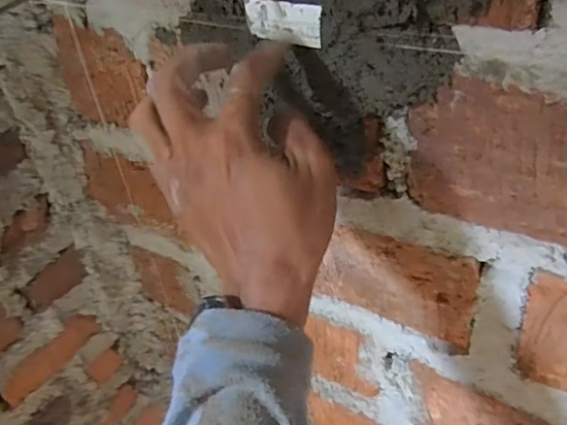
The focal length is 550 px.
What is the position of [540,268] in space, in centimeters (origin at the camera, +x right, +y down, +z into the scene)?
(17.0, 3.7, 35.7)

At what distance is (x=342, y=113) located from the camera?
1.151 feet

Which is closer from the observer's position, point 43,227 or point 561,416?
point 561,416

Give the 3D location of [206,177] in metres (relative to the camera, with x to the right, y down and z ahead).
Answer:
(-0.039, -0.018, 0.280)

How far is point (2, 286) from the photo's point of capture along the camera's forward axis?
587 millimetres

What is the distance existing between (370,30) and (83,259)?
0.485 m

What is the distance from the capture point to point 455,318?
1.402 ft

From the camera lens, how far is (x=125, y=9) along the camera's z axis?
1.436 ft

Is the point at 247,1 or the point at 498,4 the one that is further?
the point at 247,1

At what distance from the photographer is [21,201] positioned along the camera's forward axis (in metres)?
0.579

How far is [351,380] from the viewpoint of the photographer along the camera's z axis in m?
0.566

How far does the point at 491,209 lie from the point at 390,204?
0.073m

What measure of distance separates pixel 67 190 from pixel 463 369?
1.450 ft

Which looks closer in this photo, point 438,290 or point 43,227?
point 438,290

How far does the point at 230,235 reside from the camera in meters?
0.285

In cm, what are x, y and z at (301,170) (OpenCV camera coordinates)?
(0.9, -2.2, 27.7)

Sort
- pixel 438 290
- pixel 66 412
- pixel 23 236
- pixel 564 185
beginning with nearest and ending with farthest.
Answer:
pixel 564 185, pixel 438 290, pixel 23 236, pixel 66 412

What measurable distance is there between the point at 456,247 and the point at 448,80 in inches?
4.96

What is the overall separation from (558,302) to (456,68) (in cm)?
17.4

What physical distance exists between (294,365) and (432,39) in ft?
0.628

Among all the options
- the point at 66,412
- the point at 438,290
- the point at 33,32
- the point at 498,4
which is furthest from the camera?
the point at 66,412

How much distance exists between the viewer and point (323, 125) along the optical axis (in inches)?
14.34

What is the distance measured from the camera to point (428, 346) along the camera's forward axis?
18.41 inches
